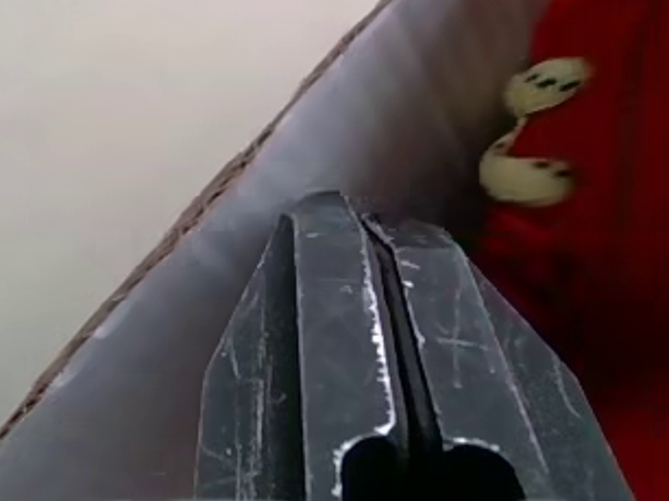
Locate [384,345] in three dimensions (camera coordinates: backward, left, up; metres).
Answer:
(-0.069, -0.004, -0.007)

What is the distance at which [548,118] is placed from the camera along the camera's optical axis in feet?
0.363

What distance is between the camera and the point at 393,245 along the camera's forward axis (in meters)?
0.083

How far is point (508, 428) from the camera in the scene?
0.065 metres

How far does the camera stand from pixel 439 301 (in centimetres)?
7.5

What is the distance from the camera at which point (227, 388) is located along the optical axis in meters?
0.069

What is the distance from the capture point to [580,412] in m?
0.067

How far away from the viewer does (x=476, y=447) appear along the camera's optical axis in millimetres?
63

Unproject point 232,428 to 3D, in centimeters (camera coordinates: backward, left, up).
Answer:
(-6.6, 0.8, -1.3)

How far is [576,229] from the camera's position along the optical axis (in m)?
0.114

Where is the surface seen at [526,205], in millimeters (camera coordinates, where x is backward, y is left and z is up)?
(-117, -26, 6)

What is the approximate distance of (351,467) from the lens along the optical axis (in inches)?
2.43
